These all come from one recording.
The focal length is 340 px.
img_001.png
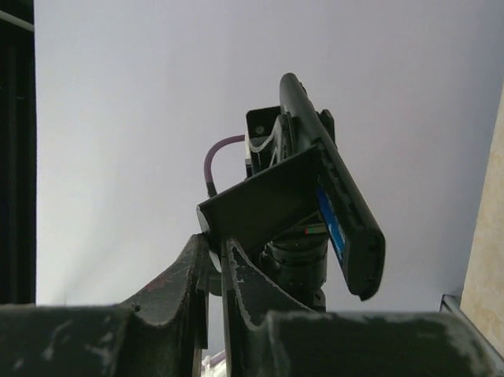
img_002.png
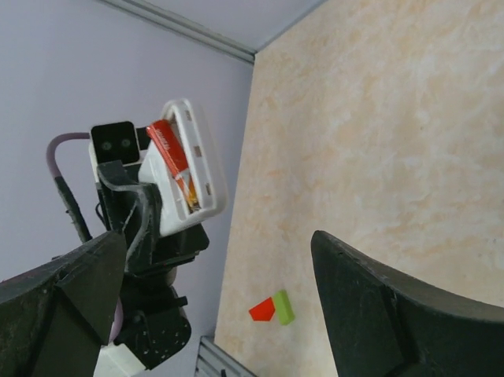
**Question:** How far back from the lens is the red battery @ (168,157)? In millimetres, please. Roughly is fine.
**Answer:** 154 mm

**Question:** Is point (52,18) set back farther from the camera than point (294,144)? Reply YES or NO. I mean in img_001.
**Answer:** YES

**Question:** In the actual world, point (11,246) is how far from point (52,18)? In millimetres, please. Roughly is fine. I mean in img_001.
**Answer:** 1676 mm

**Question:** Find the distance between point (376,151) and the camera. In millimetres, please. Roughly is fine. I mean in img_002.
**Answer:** 484 mm

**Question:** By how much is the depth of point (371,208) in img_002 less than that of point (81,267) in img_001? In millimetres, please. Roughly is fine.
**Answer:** 328 mm

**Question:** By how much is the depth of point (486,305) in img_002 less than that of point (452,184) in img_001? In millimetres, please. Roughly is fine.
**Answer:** 551 mm

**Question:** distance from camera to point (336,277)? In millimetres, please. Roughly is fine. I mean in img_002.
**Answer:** 118 mm

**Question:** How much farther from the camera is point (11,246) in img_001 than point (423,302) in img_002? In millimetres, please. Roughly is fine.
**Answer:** 1806 mm

